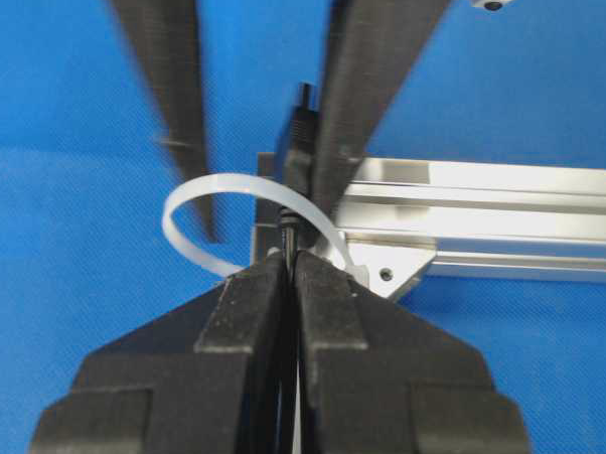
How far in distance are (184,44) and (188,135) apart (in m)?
0.022

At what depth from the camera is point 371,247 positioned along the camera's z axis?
0.202m

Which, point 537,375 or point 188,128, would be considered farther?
point 537,375

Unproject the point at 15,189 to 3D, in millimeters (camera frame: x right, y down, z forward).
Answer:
(-102, -13, 231)

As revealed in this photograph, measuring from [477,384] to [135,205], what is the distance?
0.172 meters

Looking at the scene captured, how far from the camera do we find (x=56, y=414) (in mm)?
78

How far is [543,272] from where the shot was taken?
21.8 cm

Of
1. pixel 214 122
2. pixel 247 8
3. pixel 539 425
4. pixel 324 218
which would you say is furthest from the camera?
pixel 247 8

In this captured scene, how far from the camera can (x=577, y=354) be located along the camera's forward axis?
8.43 inches

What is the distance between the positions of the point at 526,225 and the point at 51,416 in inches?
6.46

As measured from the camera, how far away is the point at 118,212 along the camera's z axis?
0.229 meters

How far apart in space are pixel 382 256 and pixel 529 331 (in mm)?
60

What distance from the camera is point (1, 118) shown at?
24.7 cm

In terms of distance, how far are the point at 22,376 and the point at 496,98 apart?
0.206 metres

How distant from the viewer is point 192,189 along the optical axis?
141mm

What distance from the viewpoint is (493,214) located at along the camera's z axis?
206 millimetres

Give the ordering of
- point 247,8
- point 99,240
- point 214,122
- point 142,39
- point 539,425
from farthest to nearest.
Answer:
point 247,8
point 214,122
point 99,240
point 539,425
point 142,39

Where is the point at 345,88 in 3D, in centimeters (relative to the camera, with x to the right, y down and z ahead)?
(0.8, -2.6, 12.5)

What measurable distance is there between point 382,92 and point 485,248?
0.319ft

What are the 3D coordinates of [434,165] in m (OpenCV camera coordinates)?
(0.043, -0.020, 0.214)

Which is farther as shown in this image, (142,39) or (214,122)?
(214,122)

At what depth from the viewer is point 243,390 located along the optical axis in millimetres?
84

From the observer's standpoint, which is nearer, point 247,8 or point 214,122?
point 214,122
